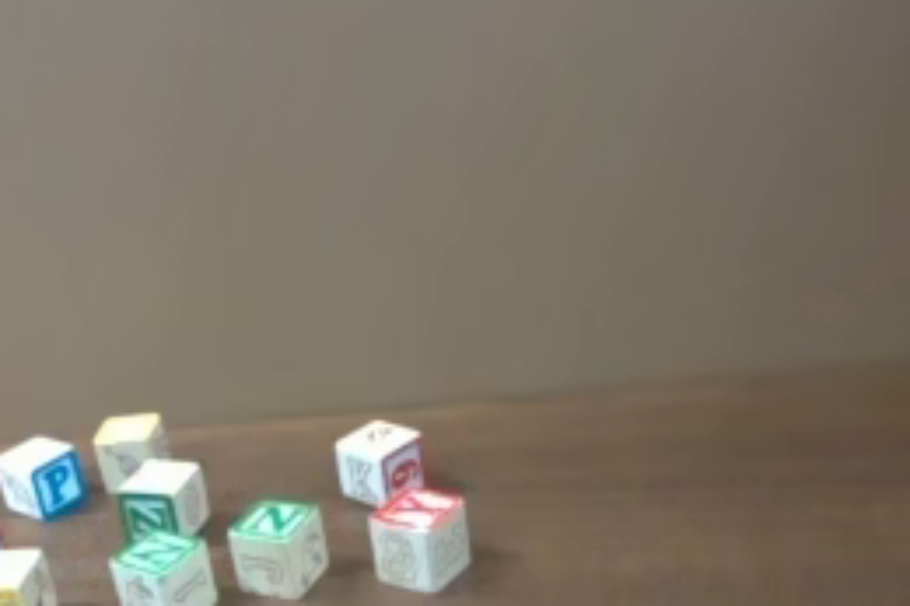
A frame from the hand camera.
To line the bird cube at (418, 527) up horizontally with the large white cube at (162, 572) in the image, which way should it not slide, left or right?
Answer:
right
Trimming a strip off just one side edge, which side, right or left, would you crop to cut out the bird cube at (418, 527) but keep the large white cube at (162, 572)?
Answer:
right
